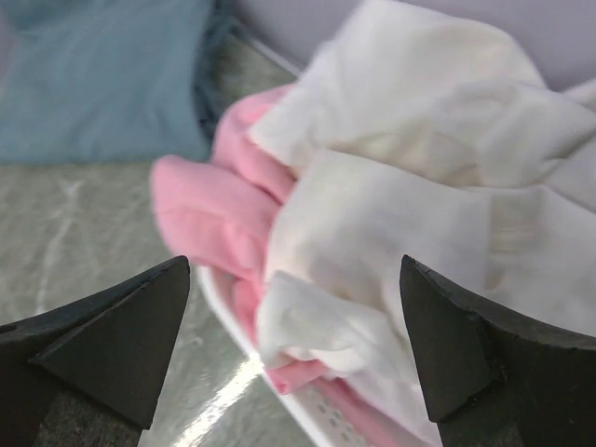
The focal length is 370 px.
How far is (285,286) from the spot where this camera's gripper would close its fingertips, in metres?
0.046

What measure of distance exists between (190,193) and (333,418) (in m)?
0.177

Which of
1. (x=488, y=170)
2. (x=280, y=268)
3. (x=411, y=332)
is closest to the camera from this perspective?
(x=411, y=332)

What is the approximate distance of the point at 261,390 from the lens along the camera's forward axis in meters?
0.326

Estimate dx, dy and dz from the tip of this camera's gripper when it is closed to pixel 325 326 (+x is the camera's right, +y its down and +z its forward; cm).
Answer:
(1.6, 3.7, 4.4)

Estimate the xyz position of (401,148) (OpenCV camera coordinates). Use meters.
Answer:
(0.054, -0.041, 0.206)

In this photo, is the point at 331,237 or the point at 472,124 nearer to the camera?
the point at 472,124

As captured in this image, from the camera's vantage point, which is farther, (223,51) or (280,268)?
(223,51)

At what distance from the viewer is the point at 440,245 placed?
0.560ft

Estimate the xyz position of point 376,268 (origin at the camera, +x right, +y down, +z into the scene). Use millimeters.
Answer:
(38, 25, 197)

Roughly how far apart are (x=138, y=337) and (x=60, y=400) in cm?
3.2

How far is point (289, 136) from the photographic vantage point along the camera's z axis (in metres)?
0.232

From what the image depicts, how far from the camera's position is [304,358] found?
0.236m

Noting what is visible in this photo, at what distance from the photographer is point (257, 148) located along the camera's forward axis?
244 mm

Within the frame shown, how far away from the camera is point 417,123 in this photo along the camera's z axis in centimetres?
19.9

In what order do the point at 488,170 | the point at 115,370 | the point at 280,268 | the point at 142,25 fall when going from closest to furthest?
1. the point at 115,370
2. the point at 488,170
3. the point at 280,268
4. the point at 142,25

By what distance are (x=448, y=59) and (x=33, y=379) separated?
0.697 ft

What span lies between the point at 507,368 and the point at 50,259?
457 millimetres

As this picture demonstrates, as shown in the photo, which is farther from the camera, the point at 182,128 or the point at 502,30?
the point at 182,128

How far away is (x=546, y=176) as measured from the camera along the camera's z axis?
149mm

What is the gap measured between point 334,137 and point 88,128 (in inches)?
11.70

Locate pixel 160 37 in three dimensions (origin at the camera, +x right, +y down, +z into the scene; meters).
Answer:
(-0.147, -0.187, 0.369)

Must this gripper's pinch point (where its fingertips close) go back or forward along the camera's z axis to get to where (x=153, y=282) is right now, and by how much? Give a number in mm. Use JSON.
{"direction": "back", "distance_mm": 33}

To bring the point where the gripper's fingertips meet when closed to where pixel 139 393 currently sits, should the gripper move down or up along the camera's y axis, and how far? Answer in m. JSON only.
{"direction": "down", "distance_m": 0.032}

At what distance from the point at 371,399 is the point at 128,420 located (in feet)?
0.668

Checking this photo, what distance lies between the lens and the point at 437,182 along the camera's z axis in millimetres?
183

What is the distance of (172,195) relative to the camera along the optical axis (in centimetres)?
24.2
